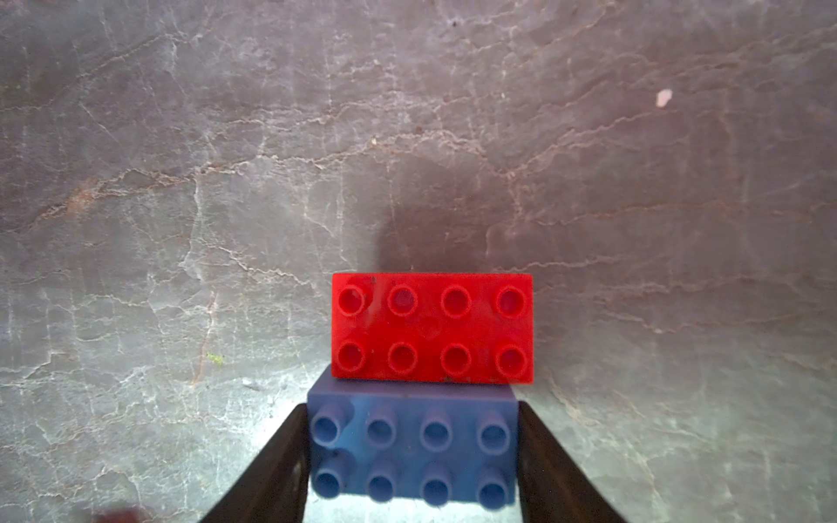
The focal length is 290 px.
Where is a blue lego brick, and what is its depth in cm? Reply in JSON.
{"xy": [405, 440], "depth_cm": 8.6}
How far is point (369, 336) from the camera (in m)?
0.093
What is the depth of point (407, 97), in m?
0.131
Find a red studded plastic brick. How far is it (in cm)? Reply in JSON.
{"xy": [416, 327], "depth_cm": 9.1}
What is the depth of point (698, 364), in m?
0.121
